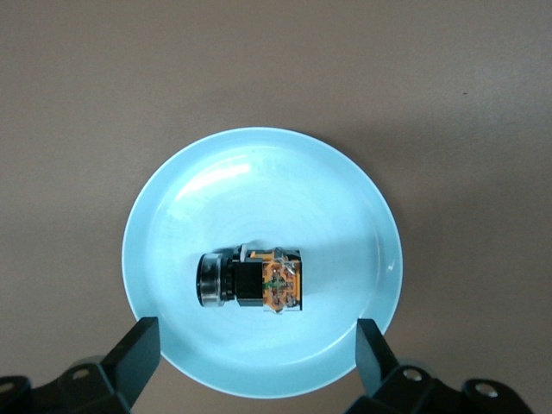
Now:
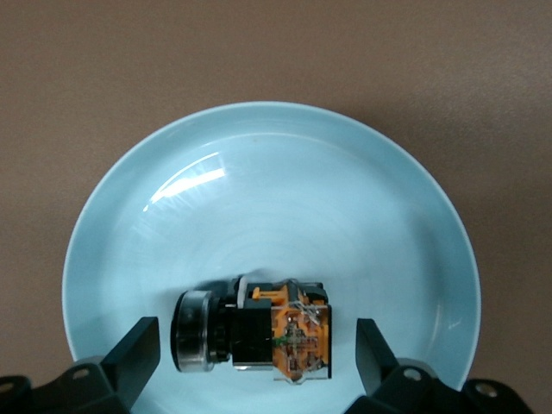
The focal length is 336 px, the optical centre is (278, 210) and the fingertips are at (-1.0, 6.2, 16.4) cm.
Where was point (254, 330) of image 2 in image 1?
[251, 278]
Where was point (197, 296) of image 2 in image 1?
[213, 256]
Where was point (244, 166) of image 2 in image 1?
[246, 168]
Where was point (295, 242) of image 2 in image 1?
[281, 222]
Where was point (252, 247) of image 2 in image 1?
[250, 225]
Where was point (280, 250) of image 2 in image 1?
[270, 227]
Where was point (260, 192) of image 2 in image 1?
[257, 187]
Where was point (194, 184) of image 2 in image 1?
[211, 181]
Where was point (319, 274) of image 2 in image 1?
[297, 244]
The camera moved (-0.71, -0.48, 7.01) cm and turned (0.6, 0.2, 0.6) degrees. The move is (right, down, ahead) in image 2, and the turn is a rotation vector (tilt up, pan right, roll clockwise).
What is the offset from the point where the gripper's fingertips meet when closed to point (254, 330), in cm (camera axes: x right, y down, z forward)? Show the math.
Match in image 1: (251, 278)
Lens distortion: small
Without the rotation = (251, 278) rotated by (-0.6, -0.2, -0.6) degrees = (250, 282)
Shift in y = 282 − 330 = -48 px
Pixels from centre = 282 − 210 = 72 px
Depth = (focal length × move down − pixels from centre × move ahead) / shift = (336 × (-0.48) − 72 × 7.01) / (-48) = (-161.28 − 504.72) / (-48) = -666 / (-48) = 13.9 cm
Right of the camera = (x − centre x) × depth / focal length = (254 − 278) × 13.9 / 336 = -1.0 cm
Down from the camera = (y − centre y) × depth / focal length = (330 − 210) × 13.9 / 336 = 5.0 cm
Offset = (right, down, depth) − fingertips = (-1.0, 5.0, 13.9) − (-1.0, 6.2, 16.4) = (0.0, -1.2, -2.5) cm
Would the fingertips close on that exact spot? maybe
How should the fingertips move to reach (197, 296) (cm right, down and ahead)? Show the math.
Match in image 1: (213, 256)
Lens distortion: small
Without the rotation = (213, 256) rotated by (-0.6, -0.2, -0.6) degrees = (212, 260)
Shift in y = 260 − 296 = -36 px
Pixels from centre = 260 − 210 = 50 px
Depth = (focal length × move down − pixels from centre × move ahead) / shift = (336 × (-0.48) − 50 × 7.01) / (-36) = (-161.28 − 350.5) / (-36) = -511.78 / (-36) = 14.2 cm
Right of the camera = (x − centre x) × depth / focal length = (197 − 278) × 14.2 / 336 = -3.4 cm
Down from the camera = (y − centre y) × depth / focal length = (296 − 210) × 14.2 / 336 = 3.6 cm
Offset = (right, down, depth) − fingertips = (-3.4, 3.6, 14.2) − (-1.0, 6.2, 16.4) = (-2.4, -2.6, -2.2) cm
Would the fingertips close on that exact spot? no
